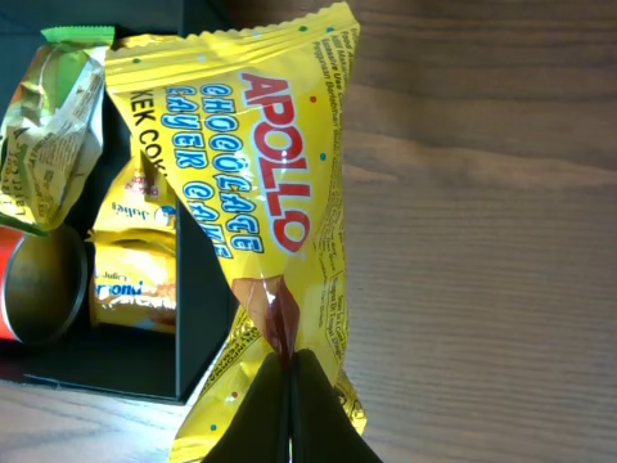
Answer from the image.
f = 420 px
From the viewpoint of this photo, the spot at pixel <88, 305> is 0.255m away.
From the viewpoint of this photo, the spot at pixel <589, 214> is 0.235m away.
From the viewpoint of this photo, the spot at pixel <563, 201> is 0.235m away.
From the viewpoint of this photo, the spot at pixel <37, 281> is 0.212m away.
